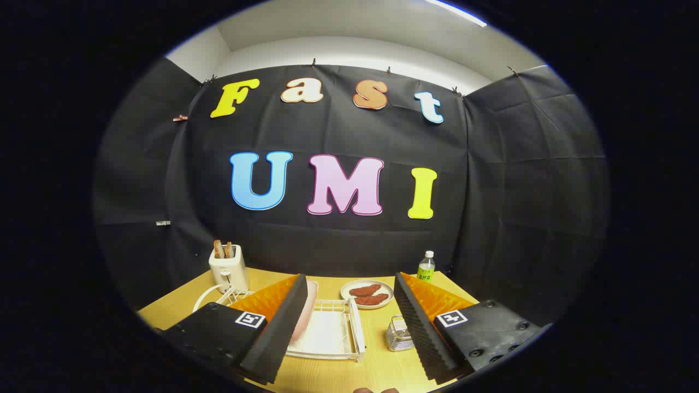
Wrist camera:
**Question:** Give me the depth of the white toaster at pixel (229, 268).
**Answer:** Around 0.456 meters.

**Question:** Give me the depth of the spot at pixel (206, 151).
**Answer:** Around 0.665 meters.

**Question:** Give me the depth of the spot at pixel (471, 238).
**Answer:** Around 0.902 meters.

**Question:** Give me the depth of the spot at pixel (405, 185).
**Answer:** Around 0.873 meters.

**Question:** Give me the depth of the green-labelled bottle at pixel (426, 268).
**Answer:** Around 0.562 meters.

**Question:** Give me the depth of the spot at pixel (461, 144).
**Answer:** Around 0.938 meters.

